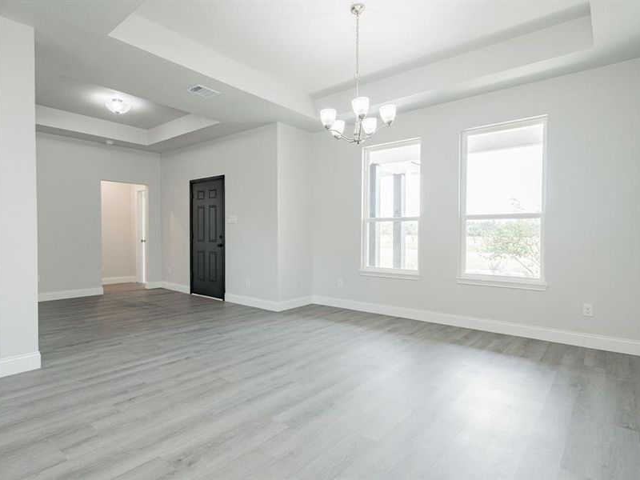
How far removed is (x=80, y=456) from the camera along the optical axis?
1896 millimetres

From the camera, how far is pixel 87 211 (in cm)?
684

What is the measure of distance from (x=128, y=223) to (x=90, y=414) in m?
7.58

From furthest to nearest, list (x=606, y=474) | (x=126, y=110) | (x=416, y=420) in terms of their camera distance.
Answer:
1. (x=126, y=110)
2. (x=416, y=420)
3. (x=606, y=474)

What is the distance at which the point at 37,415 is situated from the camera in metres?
2.31

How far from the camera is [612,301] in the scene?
391cm

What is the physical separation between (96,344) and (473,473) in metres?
3.68

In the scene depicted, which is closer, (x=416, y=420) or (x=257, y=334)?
(x=416, y=420)

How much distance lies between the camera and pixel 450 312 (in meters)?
4.92

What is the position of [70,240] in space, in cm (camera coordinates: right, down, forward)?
(-458, 1, 662)

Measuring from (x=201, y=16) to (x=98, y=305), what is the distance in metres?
4.79

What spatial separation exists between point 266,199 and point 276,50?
7.60 feet

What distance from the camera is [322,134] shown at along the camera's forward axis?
6148 mm

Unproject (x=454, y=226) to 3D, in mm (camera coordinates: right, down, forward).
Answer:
(1730, -181, 4884)

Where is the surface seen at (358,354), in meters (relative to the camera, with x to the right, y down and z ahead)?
(0.38, 1.13, 3.66)

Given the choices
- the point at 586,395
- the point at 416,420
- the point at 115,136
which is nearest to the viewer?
the point at 416,420

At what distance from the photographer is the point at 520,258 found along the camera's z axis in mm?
4509

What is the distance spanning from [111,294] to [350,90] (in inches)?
229

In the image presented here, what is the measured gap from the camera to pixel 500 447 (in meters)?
2.11

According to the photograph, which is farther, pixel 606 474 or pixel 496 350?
pixel 496 350

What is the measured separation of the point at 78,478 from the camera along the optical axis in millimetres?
1722

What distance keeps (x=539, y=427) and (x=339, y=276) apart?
3855mm
